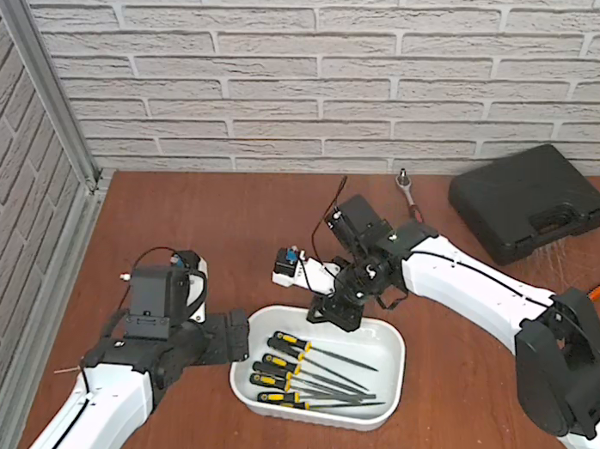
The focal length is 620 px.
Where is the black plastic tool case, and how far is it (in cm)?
(516, 206), 113.9 cm
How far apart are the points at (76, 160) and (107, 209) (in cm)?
12.7
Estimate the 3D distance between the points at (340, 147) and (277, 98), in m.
0.162
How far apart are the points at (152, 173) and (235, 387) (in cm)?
55.5
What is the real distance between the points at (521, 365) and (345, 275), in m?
0.317
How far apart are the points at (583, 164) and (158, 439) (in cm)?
92.9
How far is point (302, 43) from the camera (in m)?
1.045
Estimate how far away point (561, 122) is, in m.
1.180
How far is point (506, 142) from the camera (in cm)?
121.3
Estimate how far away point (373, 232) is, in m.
0.815
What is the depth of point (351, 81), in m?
1.111
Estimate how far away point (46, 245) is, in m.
1.121
